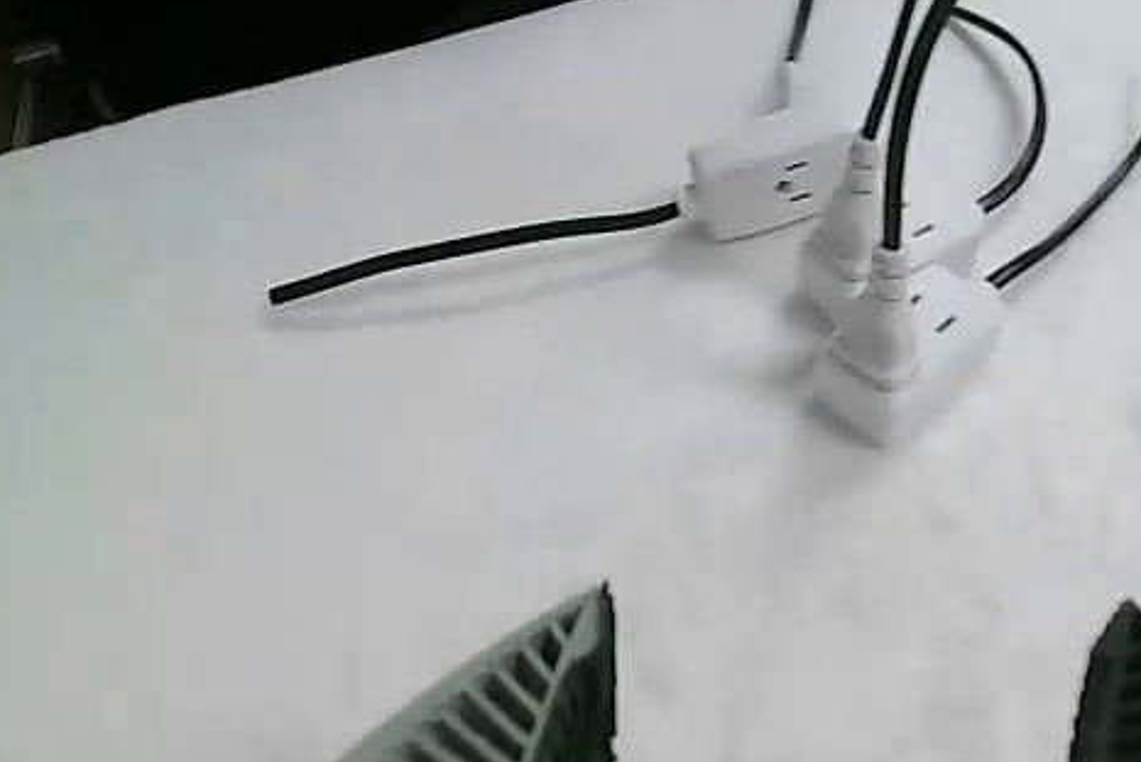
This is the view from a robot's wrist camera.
sensor-to-white plug at (x=912, y=336) distance (mm) ... 267
width of the white plug at (x=912, y=336) in scene (mm) ... 33
